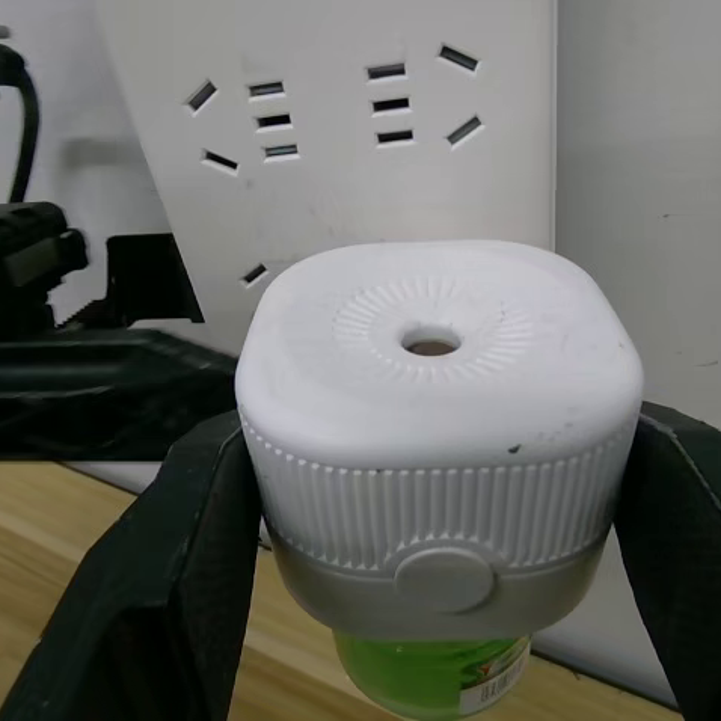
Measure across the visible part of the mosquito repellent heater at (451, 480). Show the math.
Actual span ≈ 4.9 cm
Edge pixels: (258, 487), (622, 474)
Apparent span = sqrt((622 - 258)^2 + (487 - 474)^2) = 364 px
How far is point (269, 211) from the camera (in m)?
0.125
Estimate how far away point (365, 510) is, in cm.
7.2
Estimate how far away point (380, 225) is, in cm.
12.2
